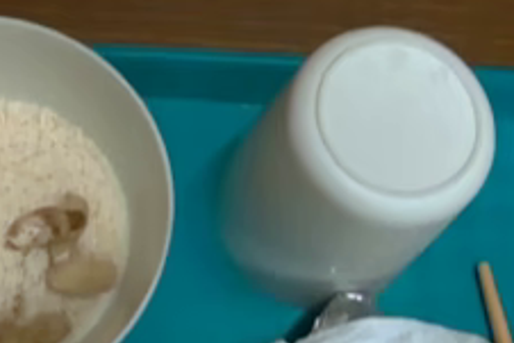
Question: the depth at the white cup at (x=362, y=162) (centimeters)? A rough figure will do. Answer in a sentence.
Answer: In this image, the depth of the white cup at (x=362, y=162) is roughly 19 centimeters.

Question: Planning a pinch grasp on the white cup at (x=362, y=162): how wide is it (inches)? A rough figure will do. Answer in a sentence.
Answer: To fit around the white cup at (x=362, y=162), the fingers should spread 2 inches.

